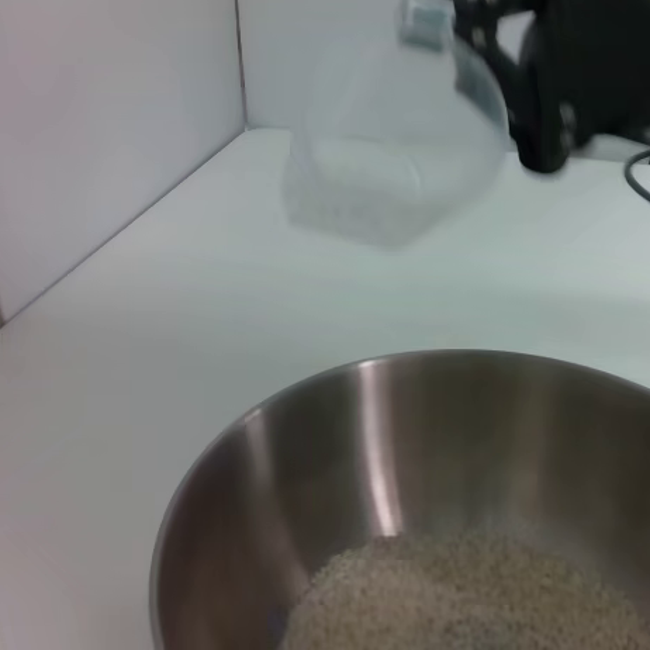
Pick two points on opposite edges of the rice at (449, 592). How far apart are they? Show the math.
Real size ≈ 12.9 cm
Endpoints: (307, 592), (618, 592)
Size in the image = 618 - 307 = 311 px
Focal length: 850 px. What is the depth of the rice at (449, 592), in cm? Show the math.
Depth = focal length · real size / size in the image = 850 · 12.9 / 311 = 35.3 cm
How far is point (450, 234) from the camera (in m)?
0.66
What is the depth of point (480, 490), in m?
0.39
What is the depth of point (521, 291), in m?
0.59
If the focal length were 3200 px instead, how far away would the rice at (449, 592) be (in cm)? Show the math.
Depth = focal length · real size / size in the image = 3200 · 12.9 / 311 = 132.7 cm
